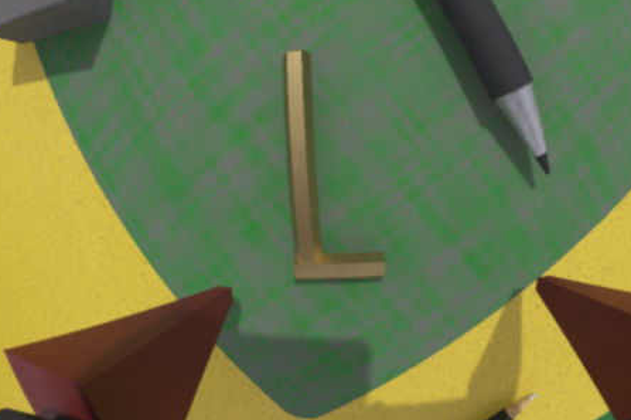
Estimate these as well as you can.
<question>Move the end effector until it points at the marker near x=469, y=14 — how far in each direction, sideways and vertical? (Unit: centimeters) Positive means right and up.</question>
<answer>(+2.5, +9.2)</answer>
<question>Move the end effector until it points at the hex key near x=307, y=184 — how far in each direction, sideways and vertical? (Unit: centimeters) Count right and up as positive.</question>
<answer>(-2.7, +3.6)</answer>
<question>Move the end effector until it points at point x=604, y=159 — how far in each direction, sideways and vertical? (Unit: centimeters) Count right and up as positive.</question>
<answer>(+9.0, +4.4)</answer>
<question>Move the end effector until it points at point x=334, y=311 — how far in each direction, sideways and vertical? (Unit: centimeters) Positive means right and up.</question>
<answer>(-1.9, -1.5)</answer>
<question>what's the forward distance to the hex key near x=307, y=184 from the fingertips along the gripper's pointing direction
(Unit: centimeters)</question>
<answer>0.9</answer>
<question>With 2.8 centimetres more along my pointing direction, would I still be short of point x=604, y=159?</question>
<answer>No</answer>
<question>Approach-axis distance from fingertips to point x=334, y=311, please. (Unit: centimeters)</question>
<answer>1.5</answer>
